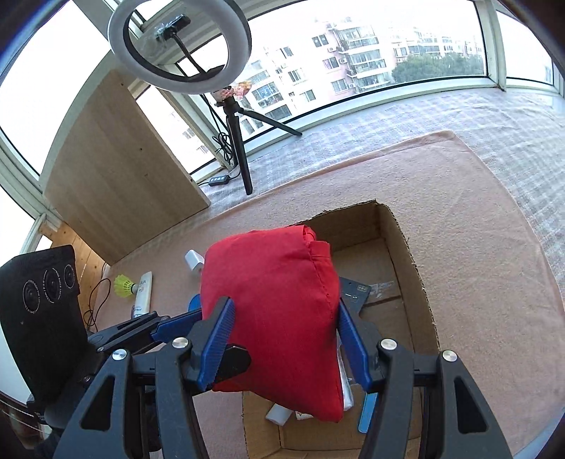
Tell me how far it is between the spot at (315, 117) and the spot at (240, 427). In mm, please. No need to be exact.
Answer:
615 mm
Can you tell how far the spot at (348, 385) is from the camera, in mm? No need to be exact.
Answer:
169 mm
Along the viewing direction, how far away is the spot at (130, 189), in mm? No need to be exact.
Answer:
427 mm
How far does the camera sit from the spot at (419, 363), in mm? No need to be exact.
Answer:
64 mm
